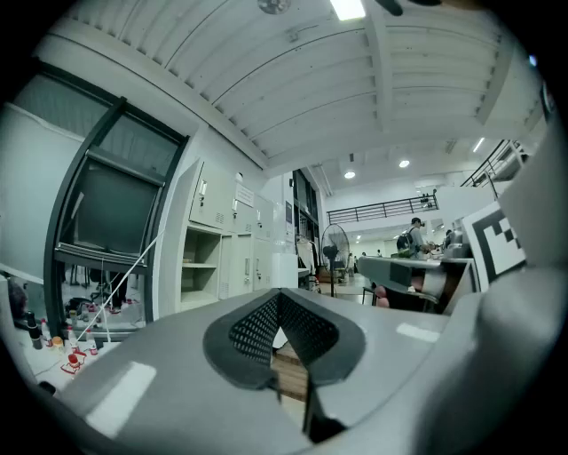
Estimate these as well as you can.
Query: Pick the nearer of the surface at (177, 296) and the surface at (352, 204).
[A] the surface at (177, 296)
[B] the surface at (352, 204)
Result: [A]
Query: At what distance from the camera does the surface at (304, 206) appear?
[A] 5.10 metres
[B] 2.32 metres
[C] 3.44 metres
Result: [A]
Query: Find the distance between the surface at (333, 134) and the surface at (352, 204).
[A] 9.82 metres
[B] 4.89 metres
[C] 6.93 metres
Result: [B]
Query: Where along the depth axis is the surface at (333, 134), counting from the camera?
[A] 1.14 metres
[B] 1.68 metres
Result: [B]
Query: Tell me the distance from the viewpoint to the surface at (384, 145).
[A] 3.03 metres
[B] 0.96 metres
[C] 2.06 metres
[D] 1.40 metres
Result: [D]
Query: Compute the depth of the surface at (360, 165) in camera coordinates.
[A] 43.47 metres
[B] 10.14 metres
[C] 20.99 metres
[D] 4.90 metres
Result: [D]
